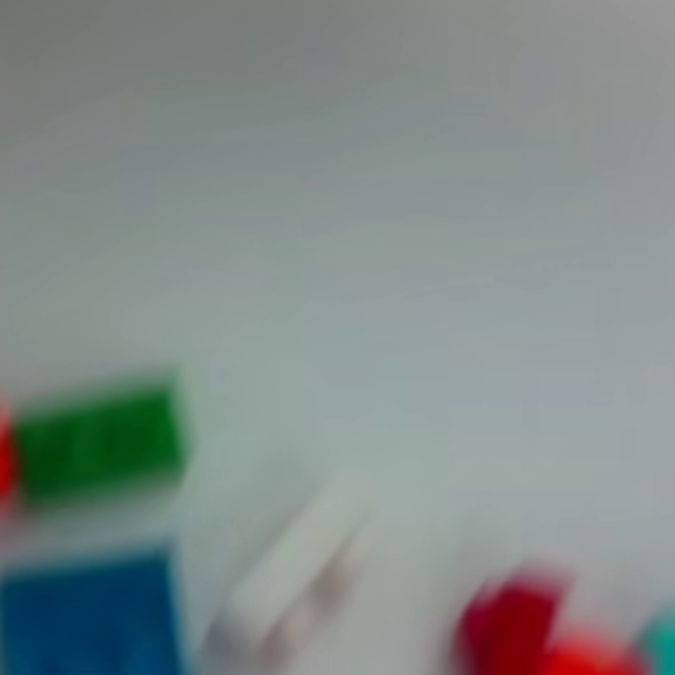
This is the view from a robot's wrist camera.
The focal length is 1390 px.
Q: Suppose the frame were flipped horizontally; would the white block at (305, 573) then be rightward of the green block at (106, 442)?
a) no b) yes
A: a)
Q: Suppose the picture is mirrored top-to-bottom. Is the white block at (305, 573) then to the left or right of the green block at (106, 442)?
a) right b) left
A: a)
